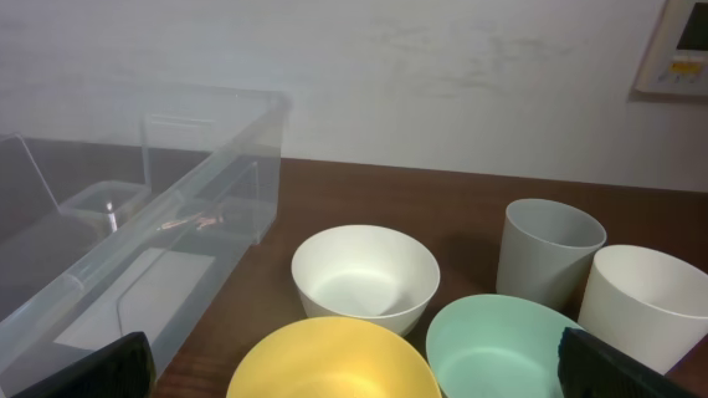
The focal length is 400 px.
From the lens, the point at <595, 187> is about 23.7 inches away.
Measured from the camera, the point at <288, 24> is 21.3 inches away.
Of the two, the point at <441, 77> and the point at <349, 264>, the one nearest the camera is the point at <349, 264>.
